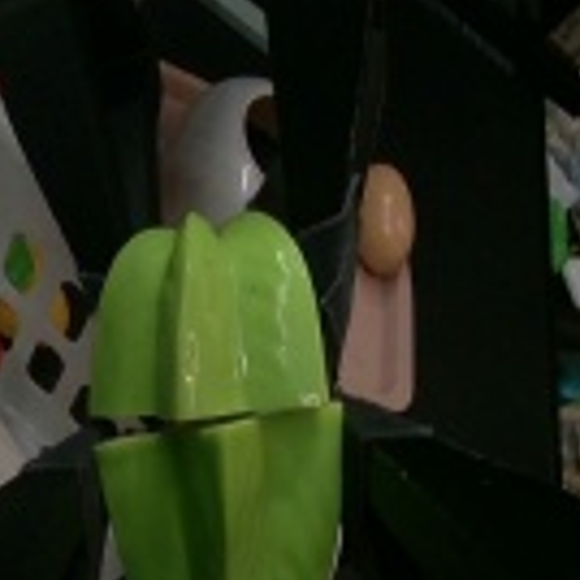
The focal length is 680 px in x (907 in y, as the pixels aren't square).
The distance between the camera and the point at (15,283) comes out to 287 millimetres.
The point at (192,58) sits 465 millimetres from the camera.
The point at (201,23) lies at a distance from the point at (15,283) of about 247 millimetres.
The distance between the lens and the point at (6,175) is 260 millimetres.
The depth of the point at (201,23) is 482 millimetres.
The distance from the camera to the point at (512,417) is 500 millimetres.
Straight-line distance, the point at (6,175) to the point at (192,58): 227 millimetres.
